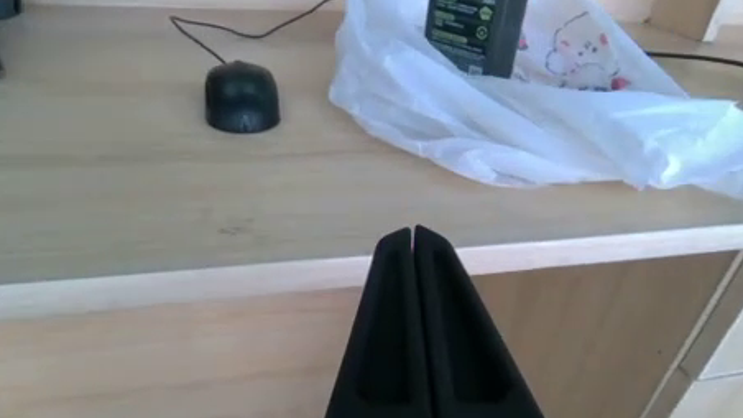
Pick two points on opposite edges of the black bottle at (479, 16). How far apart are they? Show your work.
Real span ≈ 6.6 cm
Edge pixels: (429, 9), (522, 22)
Apparent span = √((522 - 429)² + (22 - 9)²) = 94 px
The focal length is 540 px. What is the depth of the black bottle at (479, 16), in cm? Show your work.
Distance = focal length × real span / apparent span = 540 × 6.6 / 94 = 37.9 cm
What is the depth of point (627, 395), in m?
0.473
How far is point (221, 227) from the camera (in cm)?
27.0
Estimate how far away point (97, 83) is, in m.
0.418
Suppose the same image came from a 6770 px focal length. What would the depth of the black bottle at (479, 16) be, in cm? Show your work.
Distance = focal length × real span / apparent span = 6770 × 6.6 / 94 = 475.3 cm
